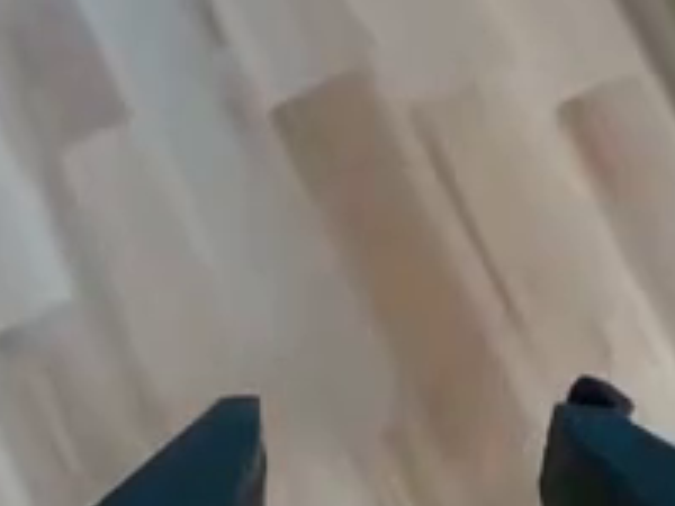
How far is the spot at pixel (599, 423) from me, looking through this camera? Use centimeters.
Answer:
10.0 centimeters.
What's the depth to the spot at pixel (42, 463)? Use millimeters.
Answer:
374 millimeters.
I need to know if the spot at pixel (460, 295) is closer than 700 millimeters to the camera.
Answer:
Yes.
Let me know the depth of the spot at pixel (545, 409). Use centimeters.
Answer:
38.8 centimeters.
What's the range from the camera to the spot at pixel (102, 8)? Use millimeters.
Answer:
394 millimeters.
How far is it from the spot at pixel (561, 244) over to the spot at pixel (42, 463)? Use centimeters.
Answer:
19.9 centimeters.
